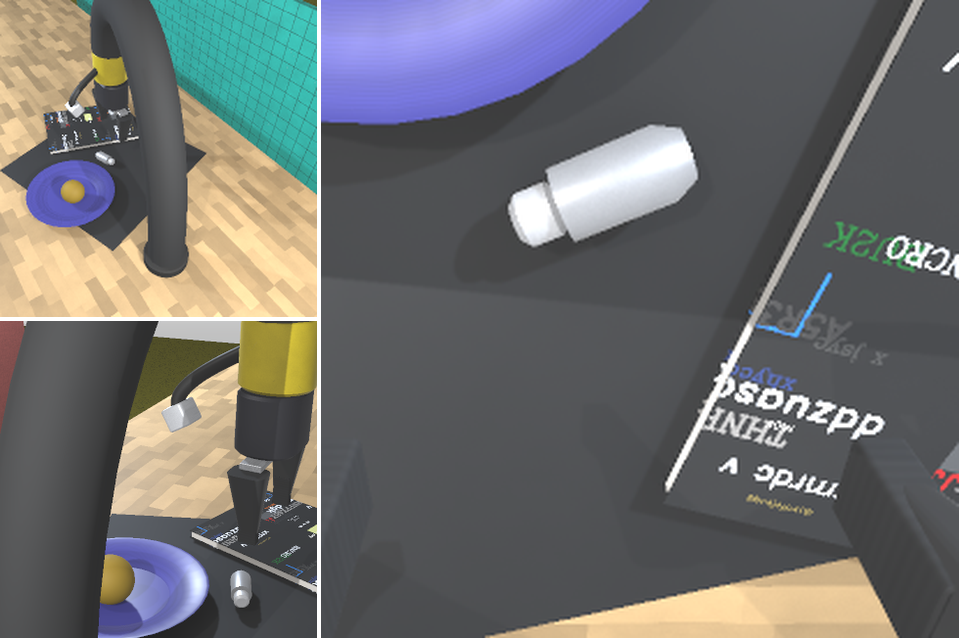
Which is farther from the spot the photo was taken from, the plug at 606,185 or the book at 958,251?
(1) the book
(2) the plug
1
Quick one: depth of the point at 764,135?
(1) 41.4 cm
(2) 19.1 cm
2
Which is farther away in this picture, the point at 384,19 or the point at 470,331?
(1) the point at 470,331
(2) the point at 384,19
1
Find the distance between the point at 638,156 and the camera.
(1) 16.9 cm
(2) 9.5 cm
1
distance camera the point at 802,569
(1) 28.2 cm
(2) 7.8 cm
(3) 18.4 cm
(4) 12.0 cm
1
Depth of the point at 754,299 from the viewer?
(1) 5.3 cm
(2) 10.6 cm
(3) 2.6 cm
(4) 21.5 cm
4
